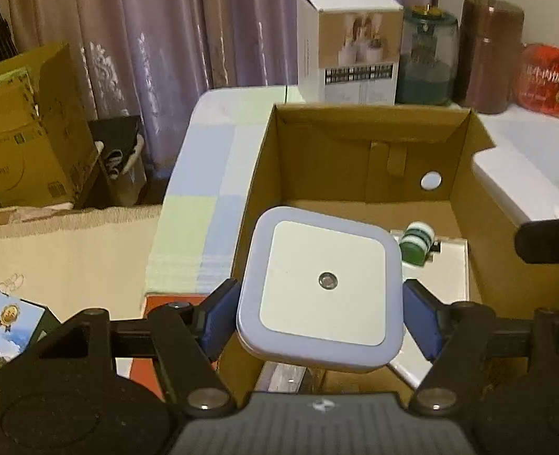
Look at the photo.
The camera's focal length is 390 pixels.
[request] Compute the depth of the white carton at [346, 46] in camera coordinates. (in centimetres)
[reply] 50.5 cm
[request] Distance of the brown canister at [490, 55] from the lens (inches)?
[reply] 20.7 in
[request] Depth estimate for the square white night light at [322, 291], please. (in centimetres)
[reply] 14.2 cm
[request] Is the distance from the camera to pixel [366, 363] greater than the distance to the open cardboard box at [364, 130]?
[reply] no
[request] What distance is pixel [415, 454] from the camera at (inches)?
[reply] 1.9 in
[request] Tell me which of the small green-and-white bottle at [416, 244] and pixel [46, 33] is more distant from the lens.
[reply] pixel [46, 33]
